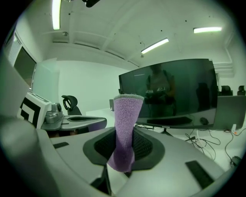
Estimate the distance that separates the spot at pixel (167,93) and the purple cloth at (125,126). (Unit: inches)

11.3 in

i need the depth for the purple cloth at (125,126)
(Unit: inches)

3.5 in

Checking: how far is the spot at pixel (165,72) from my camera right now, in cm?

25.0 cm

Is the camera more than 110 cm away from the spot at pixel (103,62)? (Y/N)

Y

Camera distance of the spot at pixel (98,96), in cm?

207.4 cm

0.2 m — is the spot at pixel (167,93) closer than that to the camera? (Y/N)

N

